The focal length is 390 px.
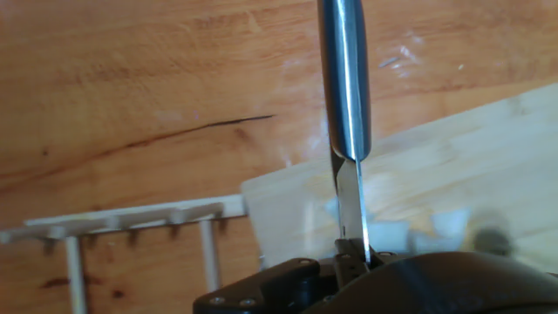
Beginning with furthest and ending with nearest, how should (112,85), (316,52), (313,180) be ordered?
(112,85)
(316,52)
(313,180)

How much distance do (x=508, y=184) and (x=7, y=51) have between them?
1.626ft

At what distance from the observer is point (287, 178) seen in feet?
1.120

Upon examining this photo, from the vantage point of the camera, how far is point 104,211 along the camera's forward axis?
1.223ft

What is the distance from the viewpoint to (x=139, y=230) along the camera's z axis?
37.8 centimetres

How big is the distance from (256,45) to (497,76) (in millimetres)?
214

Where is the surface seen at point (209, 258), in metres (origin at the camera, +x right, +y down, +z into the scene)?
(-0.068, 0.090, 0.354)

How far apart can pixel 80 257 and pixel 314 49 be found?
299 millimetres

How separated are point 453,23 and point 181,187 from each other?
286 mm

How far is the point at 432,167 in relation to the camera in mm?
325

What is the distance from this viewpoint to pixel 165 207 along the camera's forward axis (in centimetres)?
36.5

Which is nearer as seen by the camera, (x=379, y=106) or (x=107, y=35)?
(x=379, y=106)

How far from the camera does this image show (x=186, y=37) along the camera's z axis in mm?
384

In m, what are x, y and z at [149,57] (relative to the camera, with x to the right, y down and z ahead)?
(-0.133, -0.100, 0.388)

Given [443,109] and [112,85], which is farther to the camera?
[112,85]

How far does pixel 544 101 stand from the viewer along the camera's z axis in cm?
31.4

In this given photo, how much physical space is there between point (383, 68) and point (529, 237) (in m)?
0.182

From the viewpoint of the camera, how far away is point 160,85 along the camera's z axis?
0.384 m

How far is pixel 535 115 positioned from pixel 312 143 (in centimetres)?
18.1

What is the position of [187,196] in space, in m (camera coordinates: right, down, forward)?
(-0.093, 0.036, 0.373)

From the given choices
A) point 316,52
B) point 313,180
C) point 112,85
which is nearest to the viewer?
point 313,180

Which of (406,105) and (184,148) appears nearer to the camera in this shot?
(406,105)

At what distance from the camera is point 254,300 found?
0.358 ft
